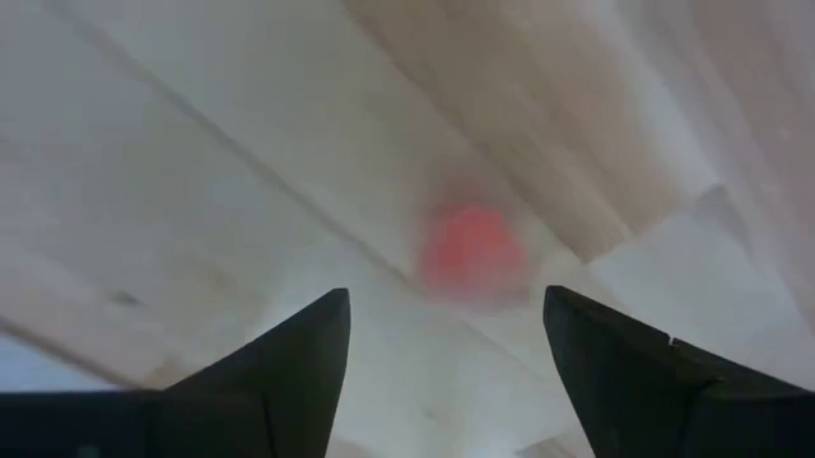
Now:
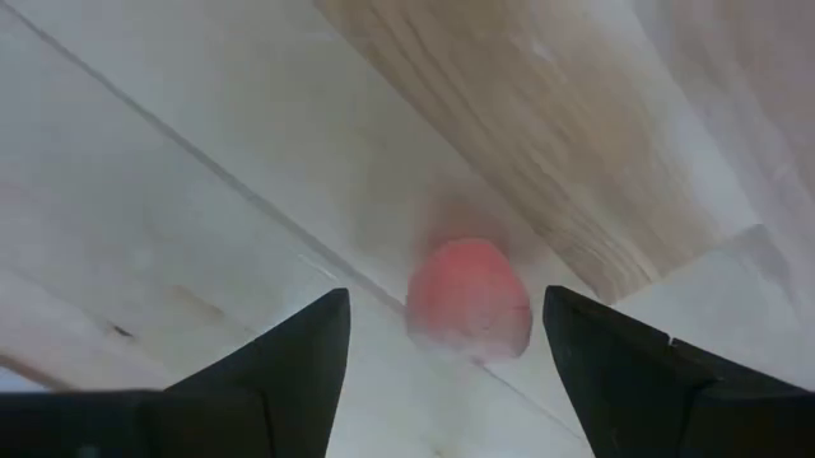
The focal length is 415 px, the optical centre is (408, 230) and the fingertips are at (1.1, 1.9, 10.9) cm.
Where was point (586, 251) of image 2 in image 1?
[565, 213]
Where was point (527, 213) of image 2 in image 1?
[514, 180]
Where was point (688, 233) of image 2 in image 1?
[656, 194]
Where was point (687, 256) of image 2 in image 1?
[656, 216]
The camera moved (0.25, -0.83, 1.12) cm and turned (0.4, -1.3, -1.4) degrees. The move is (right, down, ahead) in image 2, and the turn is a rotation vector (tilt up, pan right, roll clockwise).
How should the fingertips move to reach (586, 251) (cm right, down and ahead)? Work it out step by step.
Same point in image 1: (565, 213)
Lens distortion: small
Corrected for the turn = (565, 213) rotated by (-0.4, 1.3, 1.4) degrees = (576, 220)
Parallax in y = 220 - 251 = -31 px
Pixels from centre = 220 - 230 = -10 px
Depth = (focal length * move down - pixels from centre * move ahead) / parallax = (415 * (-0.83) - (-10) * 1.12) / (-31) = (-344.45 - (-11.2)) / (-31) = -333.25 / (-31) = 10.8 cm
Right of the camera = (x - centre x) * depth / focal length = (586 - 408) * 10.8 / 415 = 4.6 cm
Down from the camera = (y - centre y) * depth / focal length = (251 - 230) * 10.8 / 415 = 0.5 cm
Offset = (right, down, depth) - fingertips = (4.6, 0.5, 10.8) - (1.1, 1.9, 10.9) = (3.5, -1.4, -0.1) cm
If I closed now, would that point be between the fingertips? maybe
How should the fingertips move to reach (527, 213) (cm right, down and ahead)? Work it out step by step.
Same point in image 1: (514, 180)
Lens distortion: small
Corrected for the turn = (514, 180) rotated by (-0.4, 1.3, 1.4) degrees = (525, 185)
Parallax in y = 185 - 213 = -28 px
Pixels from centre = 185 - 230 = -45 px
Depth = (focal length * move down - pixels from centre * move ahead) / parallax = (415 * (-0.83) - (-45) * 1.12) / (-28) = (-344.45 - (-50.4)) / (-28) = -294.05 / (-28) = 10.5 cm
Right of the camera = (x - centre x) * depth / focal length = (527 - 408) * 10.5 / 415 = 3.0 cm
Down from the camera = (y - centre y) * depth / focal length = (213 - 230) * 10.5 / 415 = -0.4 cm
Offset = (right, down, depth) - fingertips = (3.0, -0.4, 10.5) - (1.1, 1.9, 10.9) = (1.9, -2.3, -0.4) cm
If I closed now, would that point be between the fingertips? no
